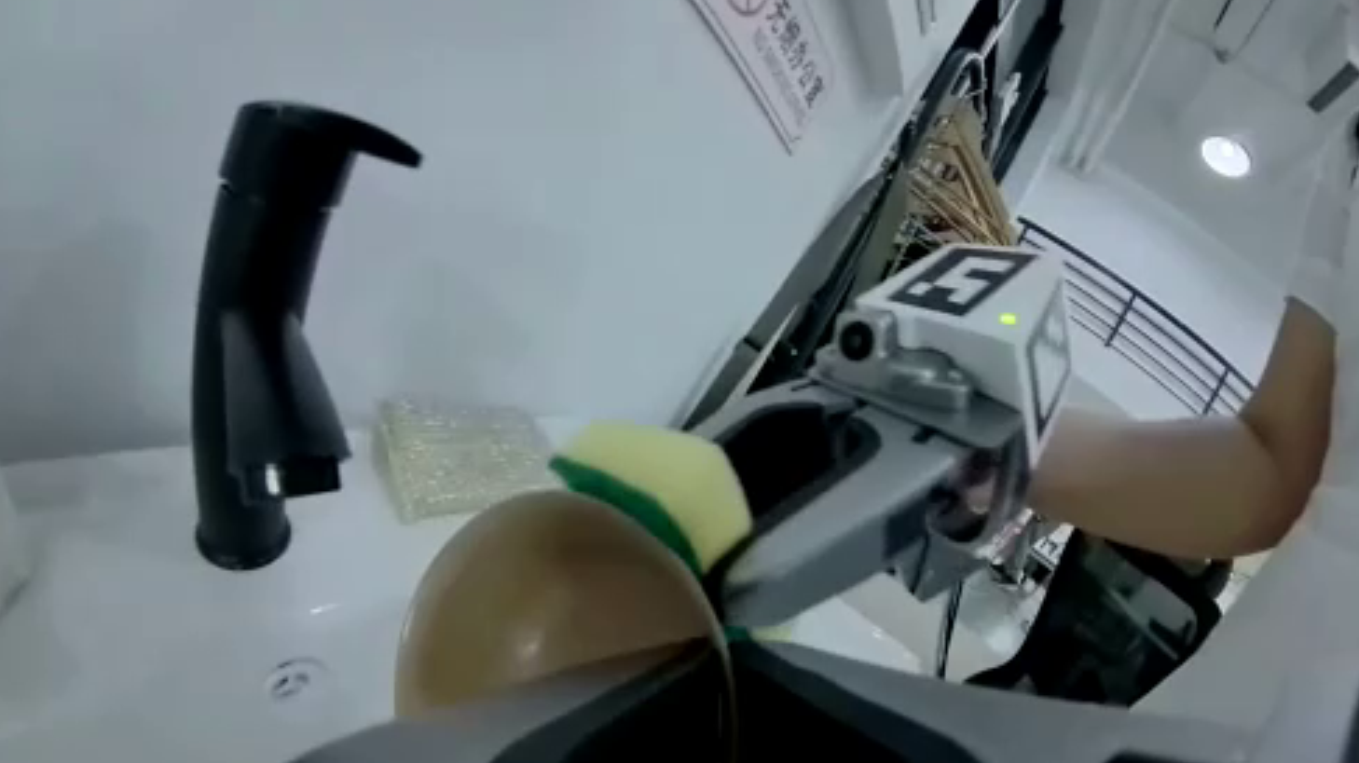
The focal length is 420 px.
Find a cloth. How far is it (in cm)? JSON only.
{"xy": [658, 487], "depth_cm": 10.6}
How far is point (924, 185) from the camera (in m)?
0.68
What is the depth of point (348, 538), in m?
0.17
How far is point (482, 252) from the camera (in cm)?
25.1
